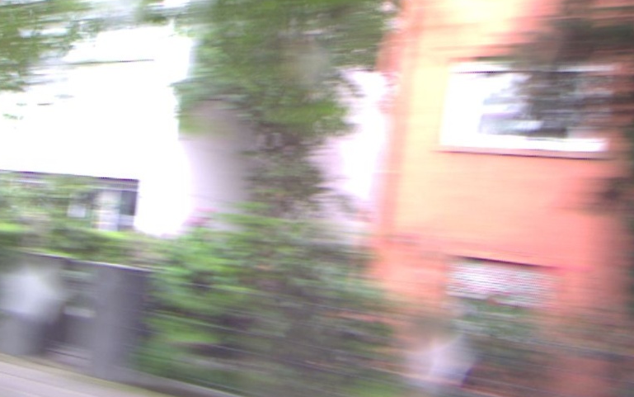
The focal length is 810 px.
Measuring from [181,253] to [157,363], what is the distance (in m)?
5.08

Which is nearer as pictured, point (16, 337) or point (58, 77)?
point (58, 77)

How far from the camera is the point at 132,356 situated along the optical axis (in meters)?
9.32

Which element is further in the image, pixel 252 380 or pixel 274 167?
pixel 252 380

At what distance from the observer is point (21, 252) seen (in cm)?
1077

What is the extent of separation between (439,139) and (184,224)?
6345mm

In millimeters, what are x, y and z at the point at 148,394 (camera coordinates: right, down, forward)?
(-1899, 2111, 8896)

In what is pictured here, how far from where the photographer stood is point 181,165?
16.8 m

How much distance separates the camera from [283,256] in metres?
3.72

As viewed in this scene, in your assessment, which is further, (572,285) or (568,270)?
(572,285)

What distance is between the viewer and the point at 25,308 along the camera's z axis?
10.5 metres

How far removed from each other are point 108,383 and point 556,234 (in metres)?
6.65

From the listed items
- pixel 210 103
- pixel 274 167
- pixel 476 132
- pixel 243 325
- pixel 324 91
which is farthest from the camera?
pixel 210 103

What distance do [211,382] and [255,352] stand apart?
746 mm

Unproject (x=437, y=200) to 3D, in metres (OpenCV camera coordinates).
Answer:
(1.86, 0.05, 12.88)

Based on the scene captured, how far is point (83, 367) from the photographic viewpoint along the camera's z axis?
9634 mm

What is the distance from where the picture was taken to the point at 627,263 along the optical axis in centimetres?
854

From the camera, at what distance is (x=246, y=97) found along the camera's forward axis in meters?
3.81

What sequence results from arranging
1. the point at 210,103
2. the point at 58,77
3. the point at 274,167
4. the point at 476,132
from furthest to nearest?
1. the point at 210,103
2. the point at 476,132
3. the point at 58,77
4. the point at 274,167

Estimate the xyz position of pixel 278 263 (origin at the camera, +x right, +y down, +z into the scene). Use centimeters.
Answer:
(-18, 29, 371)

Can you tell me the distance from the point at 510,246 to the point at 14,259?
7097mm

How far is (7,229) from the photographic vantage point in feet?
37.6

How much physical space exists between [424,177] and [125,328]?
5.64 metres
